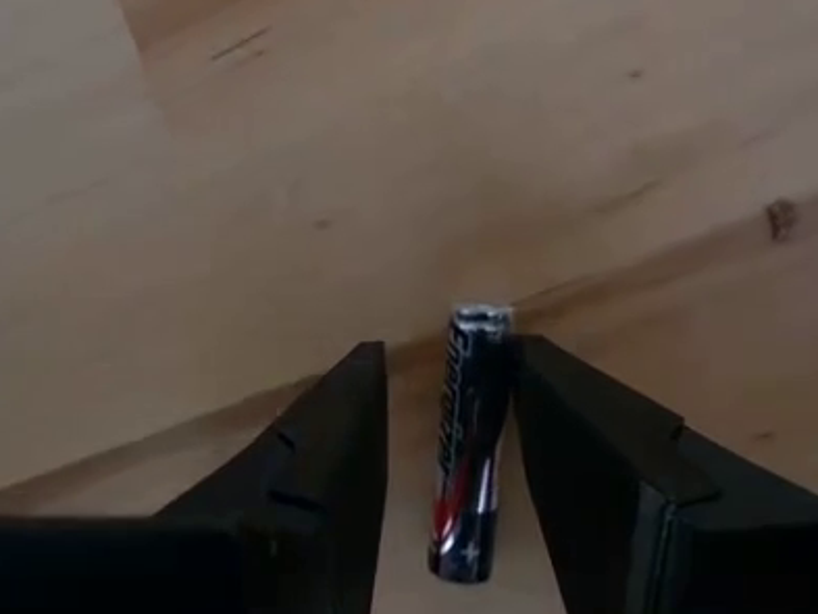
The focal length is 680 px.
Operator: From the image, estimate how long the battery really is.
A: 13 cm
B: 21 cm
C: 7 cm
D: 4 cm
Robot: D
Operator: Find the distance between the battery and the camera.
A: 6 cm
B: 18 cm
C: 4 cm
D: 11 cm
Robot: D
